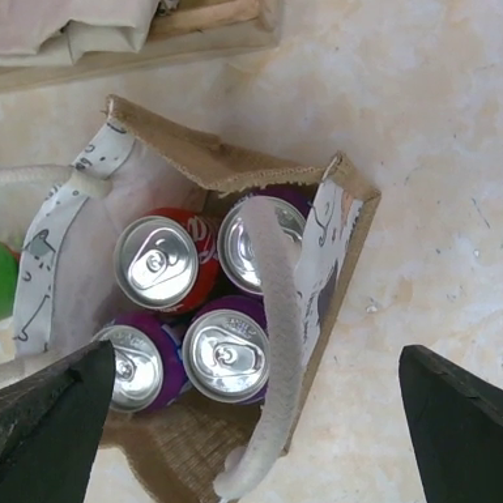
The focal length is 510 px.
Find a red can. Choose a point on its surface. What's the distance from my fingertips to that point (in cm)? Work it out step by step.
Where the fingertips would meet: at (257, 356), depth ≈ 14.9 cm
Red can: at (167, 265), depth ≈ 29.6 cm
Ahead = object depth - fingertip depth = 29.6 - 14.9 = 14.7 cm
Right of the fingertips ≈ -5.6 cm
Down from the fingertips ≈ -3.2 cm
Total distance = √(ahead² + right² + down²) = √(14.7² + (-5.6)² + (-3.2)²) = 16.1 cm
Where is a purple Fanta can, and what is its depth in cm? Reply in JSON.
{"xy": [292, 204], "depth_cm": 28.2}
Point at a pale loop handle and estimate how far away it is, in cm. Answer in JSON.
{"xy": [248, 464], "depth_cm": 17.4}
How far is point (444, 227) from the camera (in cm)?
36.8
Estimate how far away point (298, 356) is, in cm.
15.5
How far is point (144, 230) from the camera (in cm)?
30.0
